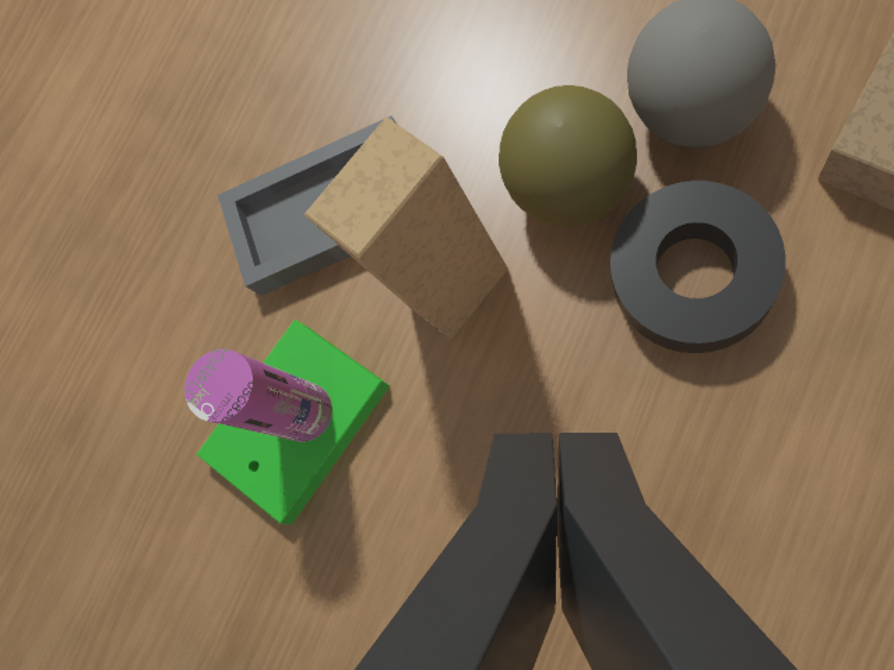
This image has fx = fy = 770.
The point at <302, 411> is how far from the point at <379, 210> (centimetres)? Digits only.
10.3
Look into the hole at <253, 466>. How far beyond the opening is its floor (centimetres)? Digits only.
0.8
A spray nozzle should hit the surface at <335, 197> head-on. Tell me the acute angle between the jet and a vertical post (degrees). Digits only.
0
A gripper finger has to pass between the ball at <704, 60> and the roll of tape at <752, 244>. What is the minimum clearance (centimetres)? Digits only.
1.4
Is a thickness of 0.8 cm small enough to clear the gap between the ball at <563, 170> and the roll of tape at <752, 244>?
No.
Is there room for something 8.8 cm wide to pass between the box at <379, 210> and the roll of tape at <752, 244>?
No.
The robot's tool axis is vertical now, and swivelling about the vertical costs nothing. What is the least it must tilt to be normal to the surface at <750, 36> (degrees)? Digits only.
38
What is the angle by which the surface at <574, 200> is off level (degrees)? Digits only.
64
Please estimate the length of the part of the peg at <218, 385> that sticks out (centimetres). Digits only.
6.8
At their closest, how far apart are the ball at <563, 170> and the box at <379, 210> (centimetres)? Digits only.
2.0
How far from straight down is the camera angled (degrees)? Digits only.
20
